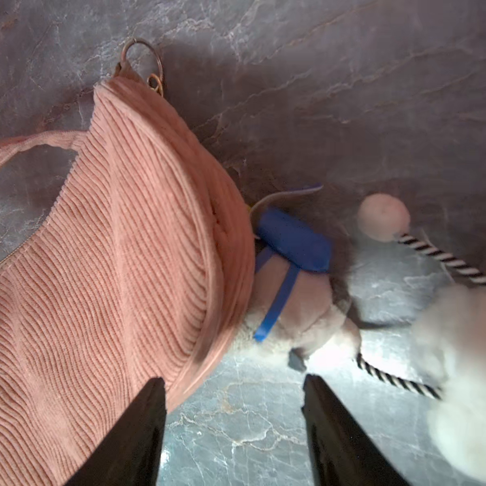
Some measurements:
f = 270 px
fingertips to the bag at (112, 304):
9.4 cm
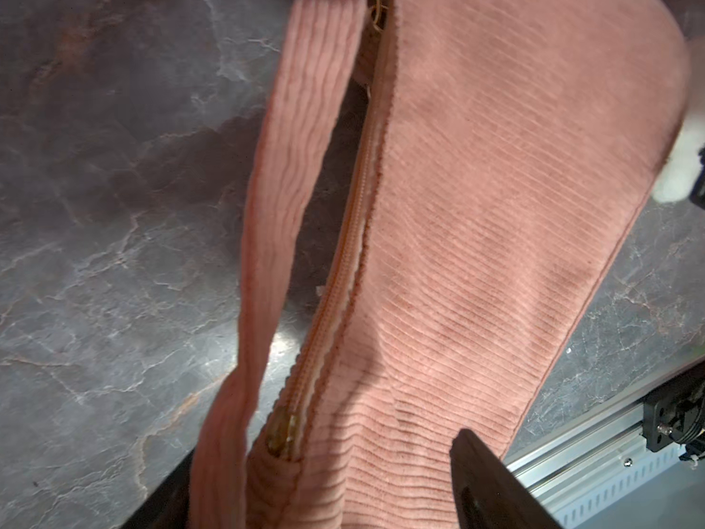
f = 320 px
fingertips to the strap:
3.6 cm
